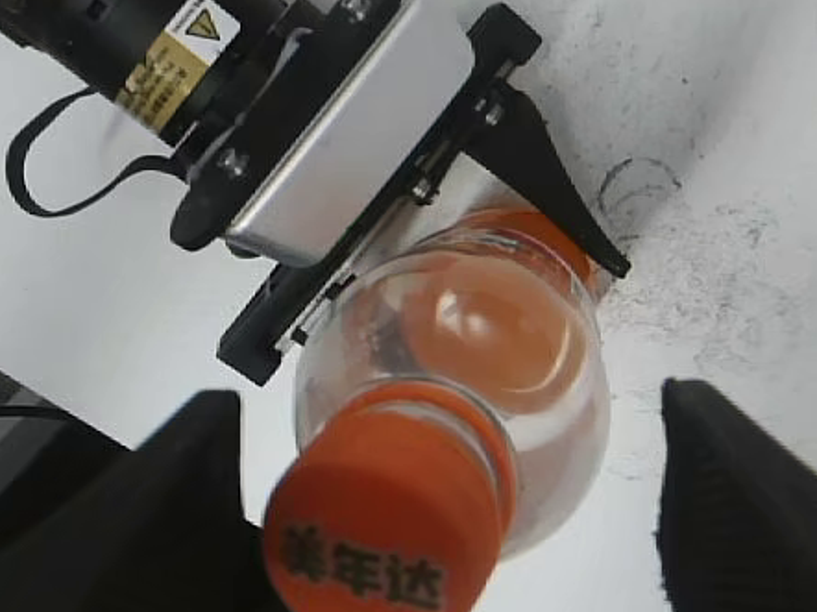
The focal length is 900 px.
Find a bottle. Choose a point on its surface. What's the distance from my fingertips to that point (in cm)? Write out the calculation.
Where the fingertips would meet: pixel (451, 458), depth ≈ 12.1 cm
Bottle: pixel (453, 391), depth ≈ 12.1 cm
Forward = object depth − fingertip depth = 12.1 − 12.1 = 0.0 cm
Right of the fingertips ≈ 0.0 cm
Down from the fingertips ≈ -0.9 cm
Straight-line distance = √(forward² + right² + down²) = √(0.0² + 0.0² + (-0.9)²) = 0.9 cm
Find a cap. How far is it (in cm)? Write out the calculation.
Location: (389, 516)
Edges: (302, 456), (487, 579)
Size in the image = √((487 − 302)² + (579 − 456)²) = 222 px
Real size ≈ 2.6 cm
Distance from the camera = focal length × real size / size in the image = 900 × 2.6 / 222 = 10.5 cm
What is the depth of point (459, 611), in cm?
10.3
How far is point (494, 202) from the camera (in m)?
0.34
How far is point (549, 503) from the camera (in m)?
0.15
